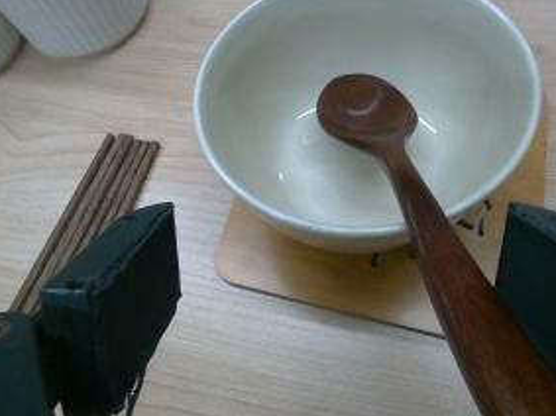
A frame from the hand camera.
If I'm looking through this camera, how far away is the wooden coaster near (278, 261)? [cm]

It's roughly 19.5 cm from the lens.

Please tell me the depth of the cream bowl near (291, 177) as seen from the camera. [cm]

About 20.4 cm from the camera.

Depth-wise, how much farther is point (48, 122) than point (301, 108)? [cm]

That's about 5.2 cm.

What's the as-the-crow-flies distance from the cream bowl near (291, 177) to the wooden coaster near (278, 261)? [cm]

4.1 cm or so.

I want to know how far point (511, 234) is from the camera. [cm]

Approximately 8.4 cm.

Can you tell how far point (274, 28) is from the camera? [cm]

Somewhere near 18.2 cm.

